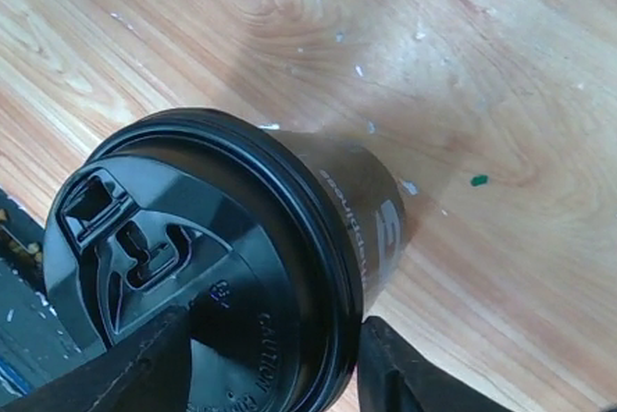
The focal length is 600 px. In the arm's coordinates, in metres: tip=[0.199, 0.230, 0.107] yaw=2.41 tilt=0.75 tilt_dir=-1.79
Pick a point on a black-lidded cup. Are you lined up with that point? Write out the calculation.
Black-lidded cup: pixel (231, 219)
Going straight down, the gripper lands at: (273, 322)
Gap right in the picture ≈ -0.002 m
Gap up in the picture ≈ 0.028 m
Picture right, in the arm's axes = (cos(yaw), sin(yaw)) = (cos(2.41), sin(2.41)) = (-0.744, 0.668)
Picture up, in the arm's axes = (-sin(yaw), cos(yaw)) = (-0.668, -0.744)
Move = gap right × picture right + gap up × picture up = -0.002 × (-0.744, 0.668) + 0.028 × (-0.668, -0.744) = (-0.017, -0.022) m
Goal = tip + move = (0.199, 0.230) + (-0.017, -0.022) = (0.182, 0.208) m
Length of the move = √((-0.017)² + (-0.022)²) = 0.028 m
Lined up (within 0.02 m)? 0.028 ≥ 0.02, so no
